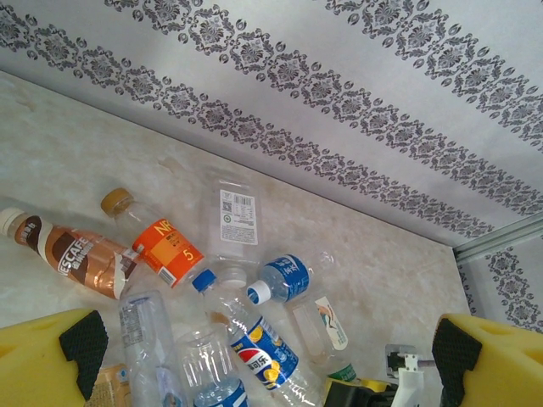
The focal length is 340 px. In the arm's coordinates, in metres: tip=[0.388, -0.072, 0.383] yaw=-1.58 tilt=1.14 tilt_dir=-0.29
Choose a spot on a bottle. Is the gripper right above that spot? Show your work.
Bottle: at (257, 343)
Spot straight below the gripper: (89, 406)
Gap right in the picture ≈ 0.169 m
Gap up in the picture ≈ 0.074 m
Picture right, in the arm's axes = (cos(yaw), sin(yaw)) = (cos(-1.58), sin(-1.58)) = (-0.009, -1.000)
Picture up, in the arm's axes = (-sin(yaw), cos(yaw)) = (1.000, -0.009)
Move = gap right · picture right + gap up · picture up = 0.169 · (-0.009, -1.000) + 0.074 · (1.000, -0.009) = (0.072, -0.170) m
Target = tip + move = (0.388, -0.072) + (0.072, -0.170) = (0.460, -0.242) m
Length of the move = √(0.072² + (-0.170)²) = 0.185 m
Lined up (within 0.02 m)? 0.185 ≥ 0.02, so no
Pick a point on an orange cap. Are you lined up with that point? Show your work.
Orange cap: at (112, 199)
Spot straight below the gripper: (89, 406)
Gap right in the picture ≈ -0.043 m (measured in the arm's xy plane; from this camera angle, the point appears right of the landing spot)
Gap up in the picture ≈ 0.229 m
Picture right, in the arm's axes = (cos(yaw), sin(yaw)) = (cos(-1.58), sin(-1.58)) = (-0.009, -1.000)
Picture up, in the arm's axes = (-sin(yaw), cos(yaw)) = (1.000, -0.009)
Move = gap right · picture right + gap up · picture up = -0.043 · (-0.009, -1.000) + 0.229 · (1.000, -0.009) = (0.229, 0.041) m
Target = tip + move = (0.388, -0.072) + (0.229, 0.041) = (0.617, -0.031) m
Length of the move = √(0.229² + 0.041²) = 0.233 m
Lined up (within 0.02 m)? 0.233 ≥ 0.02, so no
